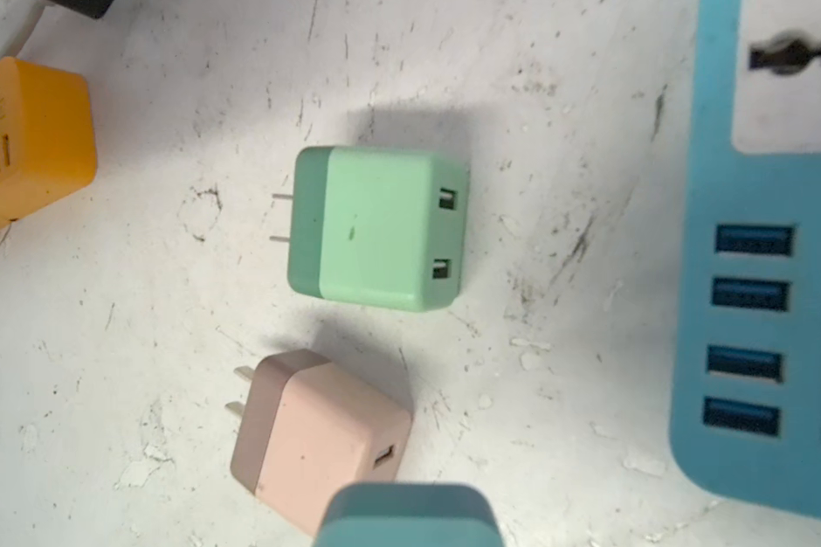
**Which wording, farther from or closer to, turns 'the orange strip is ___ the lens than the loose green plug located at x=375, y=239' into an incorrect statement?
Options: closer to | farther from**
closer to

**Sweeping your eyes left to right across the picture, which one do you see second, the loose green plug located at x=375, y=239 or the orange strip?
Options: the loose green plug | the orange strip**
the loose green plug

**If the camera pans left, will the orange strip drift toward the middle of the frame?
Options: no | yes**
yes

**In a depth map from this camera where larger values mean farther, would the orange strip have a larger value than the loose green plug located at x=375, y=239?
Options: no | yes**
yes

